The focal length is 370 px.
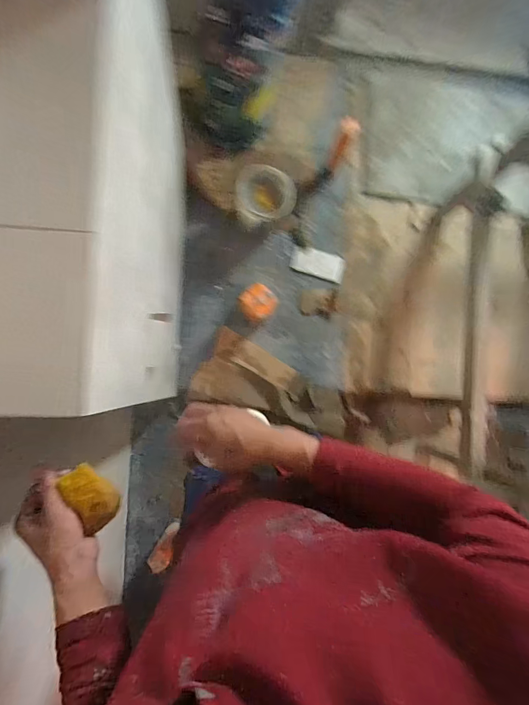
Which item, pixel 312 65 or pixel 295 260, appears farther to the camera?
pixel 312 65

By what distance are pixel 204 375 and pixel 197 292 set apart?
0.31 m

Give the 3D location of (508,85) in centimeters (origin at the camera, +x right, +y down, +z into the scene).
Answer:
(103.9, -113.6, 155.7)

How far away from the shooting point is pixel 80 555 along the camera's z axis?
419mm

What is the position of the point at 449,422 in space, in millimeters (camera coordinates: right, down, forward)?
(724, 273, 1431)

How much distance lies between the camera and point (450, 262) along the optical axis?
147.9cm

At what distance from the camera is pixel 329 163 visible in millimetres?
1467

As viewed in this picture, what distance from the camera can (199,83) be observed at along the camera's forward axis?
1195mm

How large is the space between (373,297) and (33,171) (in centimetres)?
124.4

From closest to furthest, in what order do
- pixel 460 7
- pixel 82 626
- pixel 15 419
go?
1. pixel 82 626
2. pixel 15 419
3. pixel 460 7

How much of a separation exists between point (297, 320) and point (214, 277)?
0.36 metres

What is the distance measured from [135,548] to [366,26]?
99.46 inches

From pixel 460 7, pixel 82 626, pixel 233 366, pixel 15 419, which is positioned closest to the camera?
pixel 82 626

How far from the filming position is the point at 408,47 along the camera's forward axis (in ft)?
5.89

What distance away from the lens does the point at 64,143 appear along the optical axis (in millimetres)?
482

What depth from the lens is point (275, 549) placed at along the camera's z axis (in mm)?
292

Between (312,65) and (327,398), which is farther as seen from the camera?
(312,65)

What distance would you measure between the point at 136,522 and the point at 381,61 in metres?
2.18

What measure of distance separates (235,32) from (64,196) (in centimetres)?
101.9

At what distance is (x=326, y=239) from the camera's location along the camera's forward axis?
1.45m

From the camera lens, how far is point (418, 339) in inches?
58.55

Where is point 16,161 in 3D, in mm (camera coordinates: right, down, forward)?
(-299, -230, 442)

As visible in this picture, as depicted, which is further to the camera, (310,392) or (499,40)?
(499,40)
